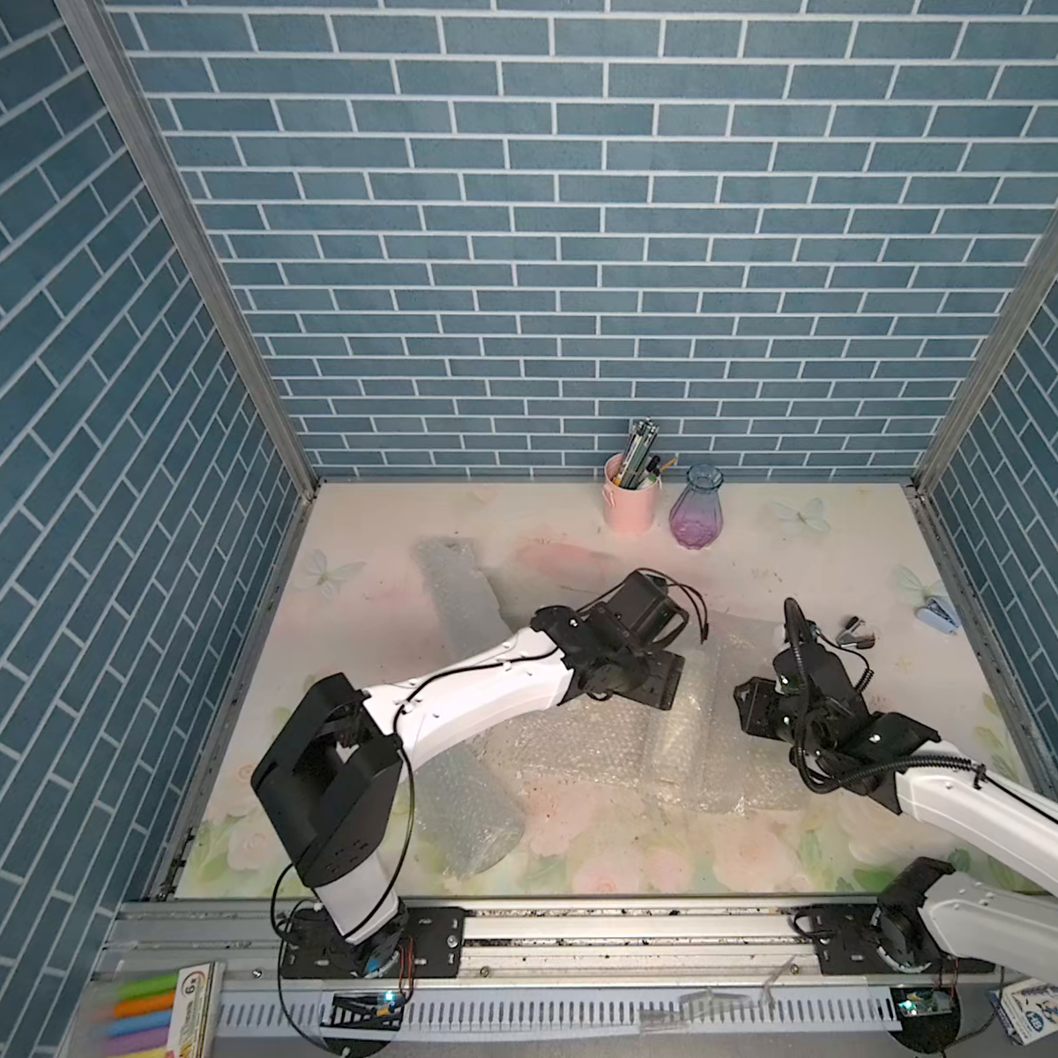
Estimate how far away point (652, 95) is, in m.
0.776
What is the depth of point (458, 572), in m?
1.023
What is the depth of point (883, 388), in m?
1.111
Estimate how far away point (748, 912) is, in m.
0.789
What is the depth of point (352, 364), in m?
1.073
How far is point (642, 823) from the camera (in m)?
0.844
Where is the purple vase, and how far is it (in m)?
(697, 512), 1.073 m
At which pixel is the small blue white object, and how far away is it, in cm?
(938, 614), 103.1 cm
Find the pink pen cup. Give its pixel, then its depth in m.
(629, 510), 1.123 m
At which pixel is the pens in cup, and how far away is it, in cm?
(639, 467), 110.1 cm
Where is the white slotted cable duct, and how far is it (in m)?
(305, 1012), 0.713 m
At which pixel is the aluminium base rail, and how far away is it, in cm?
(510, 946), 76.2 cm
